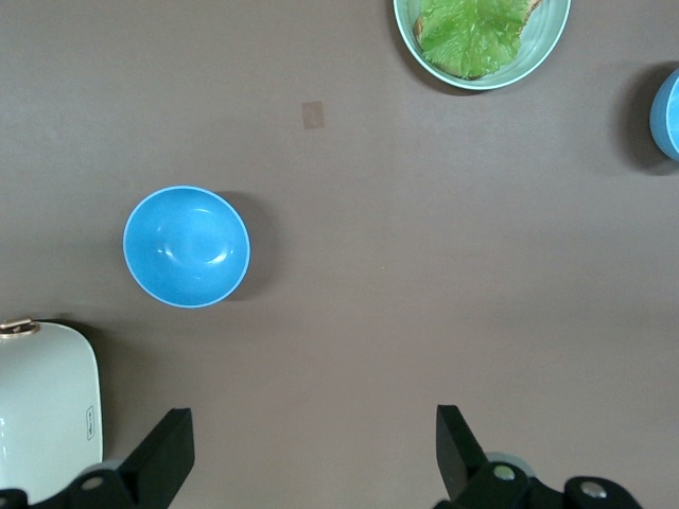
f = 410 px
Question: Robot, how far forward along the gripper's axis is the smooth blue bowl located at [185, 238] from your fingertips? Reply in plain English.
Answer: Depth-wise, along the approach, the smooth blue bowl located at [185, 238] lies in front of the fingers by 0.328m.

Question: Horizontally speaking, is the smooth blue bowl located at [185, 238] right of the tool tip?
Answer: no

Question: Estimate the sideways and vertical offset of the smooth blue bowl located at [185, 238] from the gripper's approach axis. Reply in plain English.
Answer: To line the gripper up with the smooth blue bowl located at [185, 238] in its own frame, it should move 0.177m to the left and 0.059m up.

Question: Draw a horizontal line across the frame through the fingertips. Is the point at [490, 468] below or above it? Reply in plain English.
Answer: The point at [490, 468] appears below the fingertips in the frame.

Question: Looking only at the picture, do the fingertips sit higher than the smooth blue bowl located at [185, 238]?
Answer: No.

